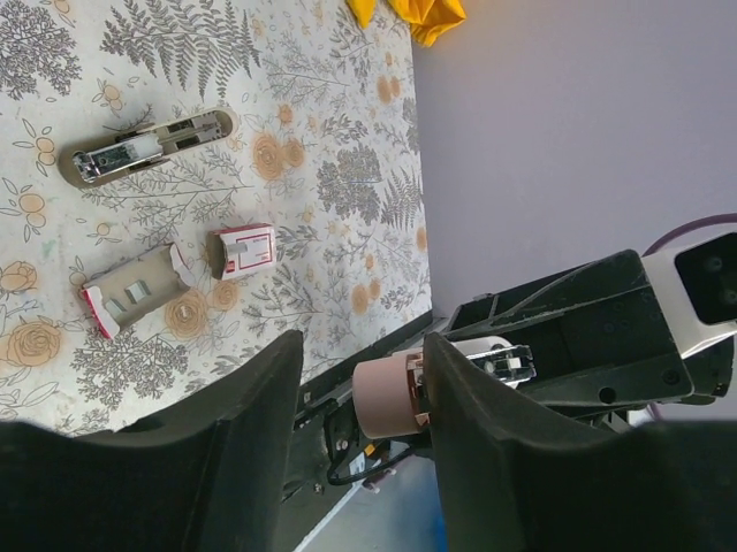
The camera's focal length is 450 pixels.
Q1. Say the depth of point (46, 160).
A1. 266 mm

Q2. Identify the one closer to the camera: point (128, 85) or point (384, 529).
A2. point (128, 85)

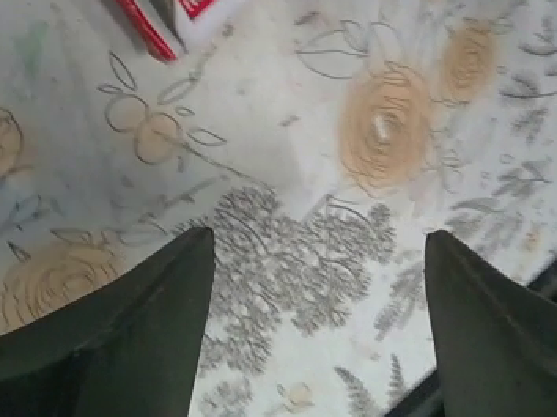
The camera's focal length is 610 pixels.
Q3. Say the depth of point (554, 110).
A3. 245 mm

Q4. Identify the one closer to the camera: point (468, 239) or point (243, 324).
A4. point (243, 324)

